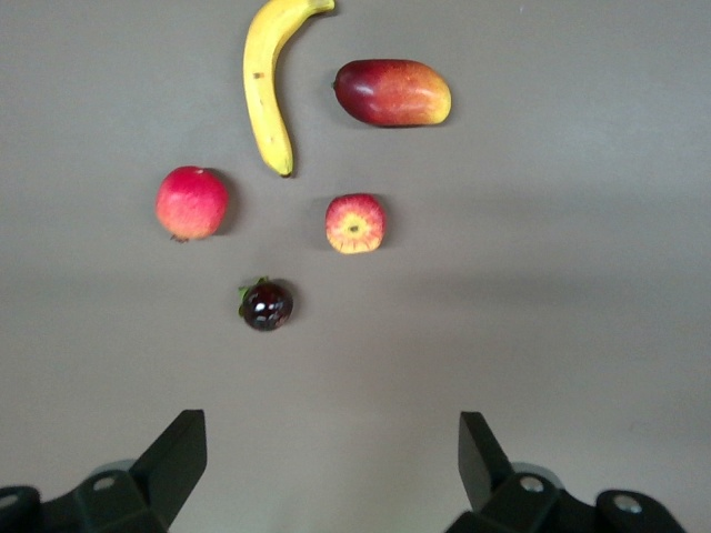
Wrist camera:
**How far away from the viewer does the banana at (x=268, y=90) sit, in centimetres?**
44.8

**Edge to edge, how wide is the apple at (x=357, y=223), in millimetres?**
64

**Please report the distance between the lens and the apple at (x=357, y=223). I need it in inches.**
17.7

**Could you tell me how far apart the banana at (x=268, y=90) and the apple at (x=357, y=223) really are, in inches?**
6.6

